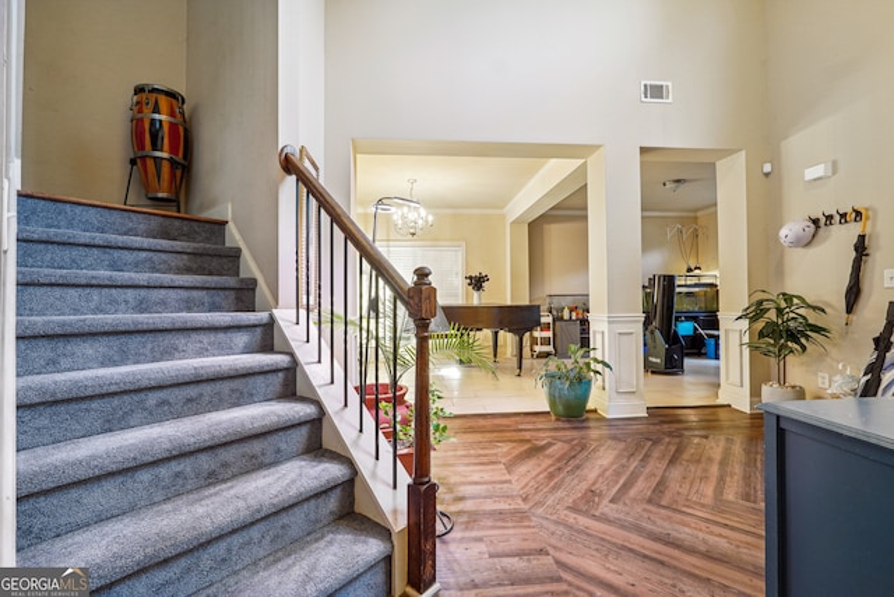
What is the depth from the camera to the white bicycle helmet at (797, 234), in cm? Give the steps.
Edges: (778, 233), (815, 233)
Actual span across the view ≈ 31.8 cm
Span in pixels = 815 − 778 = 37 px
Focal length ≈ 400 px
Depth = focal length × actual span ÷ span in pixels = 400 × 31.8 ÷ 37 = 343.8 cm
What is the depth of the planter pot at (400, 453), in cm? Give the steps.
Edges: (382, 427), (412, 475)
Actual span across the view ≈ 25.9 cm
Span in pixels = √((412 − 382)² + (475 − 427)²) = 57 px
Depth = focal length × actual span ÷ span in pixels = 400 × 25.9 ÷ 57 = 181.8 cm
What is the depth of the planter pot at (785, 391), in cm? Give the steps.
Edges: (760, 392), (805, 392)
Actual span across the view ≈ 37.7 cm
Span in pixels = 805 − 760 = 45 px
Depth = focal length × actual span ÷ span in pixels = 400 × 37.7 ÷ 45 = 335.1 cm
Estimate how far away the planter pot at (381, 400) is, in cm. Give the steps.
Edges: (353, 389), (407, 389)
Actual span across the view ≈ 30.2 cm
Span in pixels = 407 − 353 = 54 px
Depth = focal length × actual span ÷ span in pixels = 400 × 30.2 ÷ 54 = 223.7 cm
